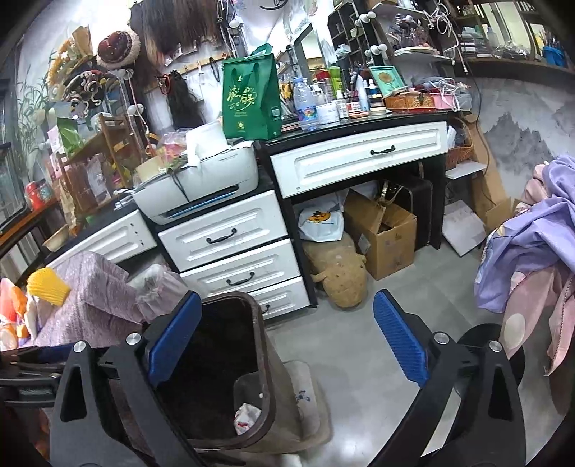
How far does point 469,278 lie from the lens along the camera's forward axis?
0.80 metres

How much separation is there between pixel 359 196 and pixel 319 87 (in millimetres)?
558

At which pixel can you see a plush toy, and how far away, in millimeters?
[340,276], 855 millimeters

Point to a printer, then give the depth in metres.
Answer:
(201,183), 0.588 metres

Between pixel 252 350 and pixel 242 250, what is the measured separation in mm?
367

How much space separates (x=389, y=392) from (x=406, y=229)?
0.69m

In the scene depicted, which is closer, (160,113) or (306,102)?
(306,102)

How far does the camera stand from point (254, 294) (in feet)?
2.72

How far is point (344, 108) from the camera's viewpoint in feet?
2.46

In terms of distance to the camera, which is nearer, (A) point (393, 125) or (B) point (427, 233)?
(A) point (393, 125)

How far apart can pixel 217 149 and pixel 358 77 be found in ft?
2.43

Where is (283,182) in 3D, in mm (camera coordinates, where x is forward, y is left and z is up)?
(687, 17, 158)

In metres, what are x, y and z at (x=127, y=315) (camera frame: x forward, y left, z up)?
(0.333, 0.325, -0.167)

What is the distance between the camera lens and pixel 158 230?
668mm

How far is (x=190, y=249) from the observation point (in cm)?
71.7

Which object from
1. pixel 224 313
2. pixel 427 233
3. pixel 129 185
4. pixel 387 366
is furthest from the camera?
pixel 427 233

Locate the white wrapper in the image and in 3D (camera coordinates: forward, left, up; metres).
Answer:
(246,418), at (0.360, 0.095, -0.418)

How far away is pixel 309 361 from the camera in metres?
0.75

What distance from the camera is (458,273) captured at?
2.821 ft

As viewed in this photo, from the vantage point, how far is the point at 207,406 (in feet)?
1.15
